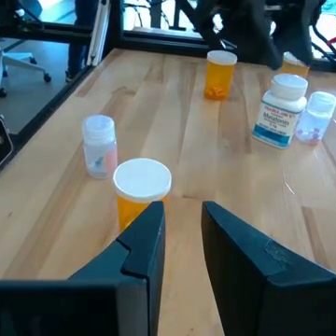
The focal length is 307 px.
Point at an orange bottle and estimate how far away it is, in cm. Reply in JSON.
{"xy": [142, 190], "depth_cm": 22.2}
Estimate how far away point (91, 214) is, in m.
0.29
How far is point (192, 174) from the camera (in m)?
0.34
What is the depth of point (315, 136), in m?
0.40
